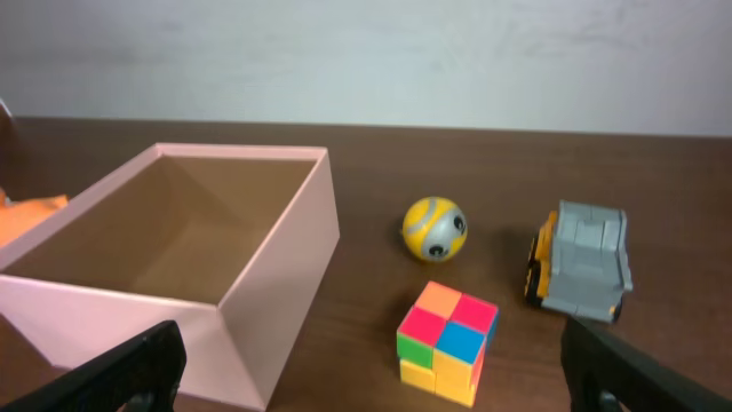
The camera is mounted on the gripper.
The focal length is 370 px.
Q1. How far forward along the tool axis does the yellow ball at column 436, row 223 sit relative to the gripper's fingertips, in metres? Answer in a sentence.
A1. To be level with the yellow ball at column 436, row 223, the gripper must still advance 0.212 metres.

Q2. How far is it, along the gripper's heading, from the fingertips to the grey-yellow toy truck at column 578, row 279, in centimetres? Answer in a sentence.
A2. The forward distance from the fingertips along the approach axis to the grey-yellow toy truck at column 578, row 279 is 13.4 centimetres.

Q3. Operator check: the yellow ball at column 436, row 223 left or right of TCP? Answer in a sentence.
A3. The yellow ball at column 436, row 223 is positioned to the gripper's right.

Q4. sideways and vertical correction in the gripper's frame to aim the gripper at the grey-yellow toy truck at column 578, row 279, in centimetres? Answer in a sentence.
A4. It's 14.4 centimetres right and 7.8 centimetres down in the gripper's frame.

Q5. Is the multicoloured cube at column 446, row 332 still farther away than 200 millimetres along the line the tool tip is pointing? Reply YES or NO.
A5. NO

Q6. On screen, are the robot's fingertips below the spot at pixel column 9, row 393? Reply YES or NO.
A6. NO.

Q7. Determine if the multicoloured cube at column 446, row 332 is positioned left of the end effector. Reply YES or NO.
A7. NO

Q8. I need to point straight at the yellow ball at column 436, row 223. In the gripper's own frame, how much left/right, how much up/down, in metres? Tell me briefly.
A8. Go 0.062 metres right and 0.076 metres down.

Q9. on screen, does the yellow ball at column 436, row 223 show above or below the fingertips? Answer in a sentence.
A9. The yellow ball at column 436, row 223 appears above the fingertips in the image.

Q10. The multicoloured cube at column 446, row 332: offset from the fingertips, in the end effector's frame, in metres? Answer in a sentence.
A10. It's 0.051 metres right, 0.096 metres down and 0.105 metres forward in the gripper's frame.

